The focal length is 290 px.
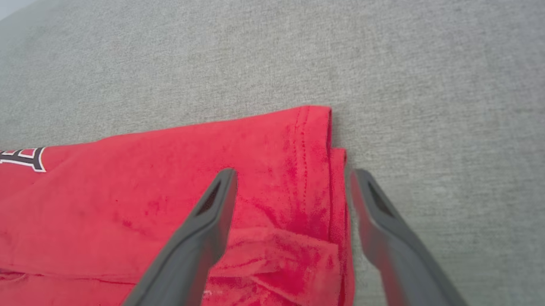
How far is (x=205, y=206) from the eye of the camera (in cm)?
8.9

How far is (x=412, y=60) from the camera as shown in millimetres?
160

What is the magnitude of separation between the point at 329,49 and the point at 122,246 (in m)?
0.177

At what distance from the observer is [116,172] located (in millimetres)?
194

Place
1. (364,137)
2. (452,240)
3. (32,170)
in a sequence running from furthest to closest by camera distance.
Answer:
(32,170) → (364,137) → (452,240)

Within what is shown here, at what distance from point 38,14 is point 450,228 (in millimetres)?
552

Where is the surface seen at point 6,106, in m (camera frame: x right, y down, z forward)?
(-0.280, -0.049, 0.313)

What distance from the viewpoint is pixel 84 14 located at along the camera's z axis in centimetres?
33.9

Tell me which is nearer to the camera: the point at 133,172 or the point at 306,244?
the point at 306,244

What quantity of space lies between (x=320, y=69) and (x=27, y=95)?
1.008 feet

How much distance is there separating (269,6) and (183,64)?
78 millimetres

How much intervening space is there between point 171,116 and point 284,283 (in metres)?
0.136

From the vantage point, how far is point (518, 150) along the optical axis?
126 millimetres

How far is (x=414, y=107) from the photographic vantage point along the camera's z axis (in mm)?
150

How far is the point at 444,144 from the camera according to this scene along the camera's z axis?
0.456 feet

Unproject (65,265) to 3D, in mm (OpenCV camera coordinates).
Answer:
(-137, 75, 193)

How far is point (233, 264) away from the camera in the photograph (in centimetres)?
14.6

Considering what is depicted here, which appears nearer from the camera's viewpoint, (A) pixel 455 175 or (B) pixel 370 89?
(A) pixel 455 175

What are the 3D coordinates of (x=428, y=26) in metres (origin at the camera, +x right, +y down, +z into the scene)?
(0.091, -0.074, 0.164)

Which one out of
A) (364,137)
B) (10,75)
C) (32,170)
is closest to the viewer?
(364,137)

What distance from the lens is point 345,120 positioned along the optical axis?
16.1cm

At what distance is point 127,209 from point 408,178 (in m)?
0.167
